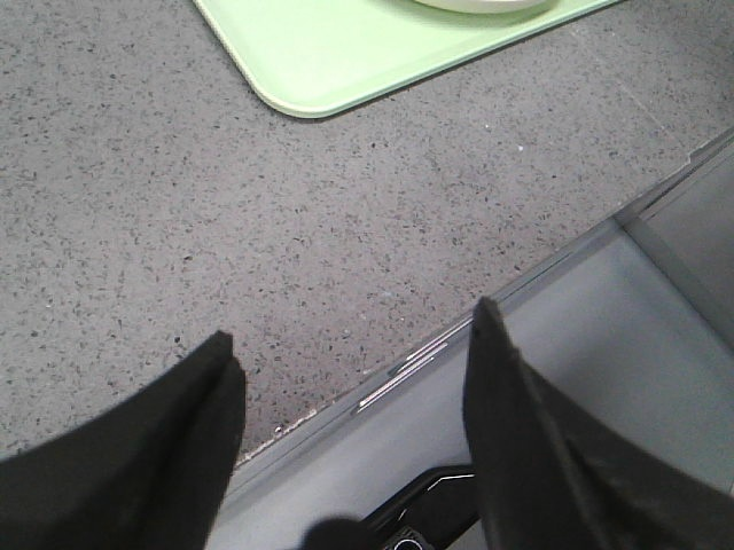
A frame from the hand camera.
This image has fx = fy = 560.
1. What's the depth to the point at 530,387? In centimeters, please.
9.3 cm
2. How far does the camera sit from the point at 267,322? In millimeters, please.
276 mm
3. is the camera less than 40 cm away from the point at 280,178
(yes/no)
yes
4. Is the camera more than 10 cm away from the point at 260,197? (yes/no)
yes
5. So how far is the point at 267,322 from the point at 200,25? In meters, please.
0.197 m
